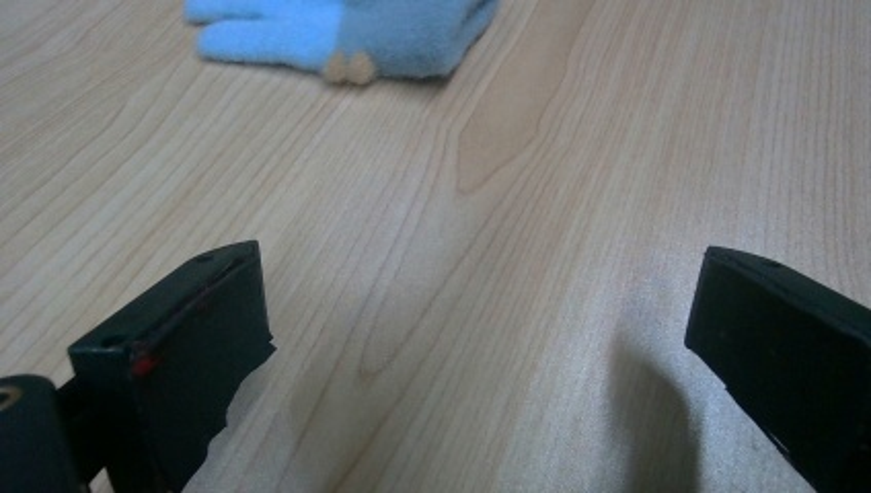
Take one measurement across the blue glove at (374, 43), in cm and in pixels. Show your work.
True size ≈ 10.6 cm
Edges: (198, 43), (473, 43)
Apparent size = 473 − 198 = 275 px
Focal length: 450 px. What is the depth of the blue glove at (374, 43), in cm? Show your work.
Distance from the camera = focal length × true size / apparent size = 450 × 10.6 / 275 = 17.3 cm
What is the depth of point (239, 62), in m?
0.171
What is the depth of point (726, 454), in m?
0.092
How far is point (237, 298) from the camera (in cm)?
7.7
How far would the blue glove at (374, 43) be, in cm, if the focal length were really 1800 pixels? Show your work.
Distance from the camera = focal length × true size / apparent size = 1800 × 10.6 / 275 = 69.4 cm
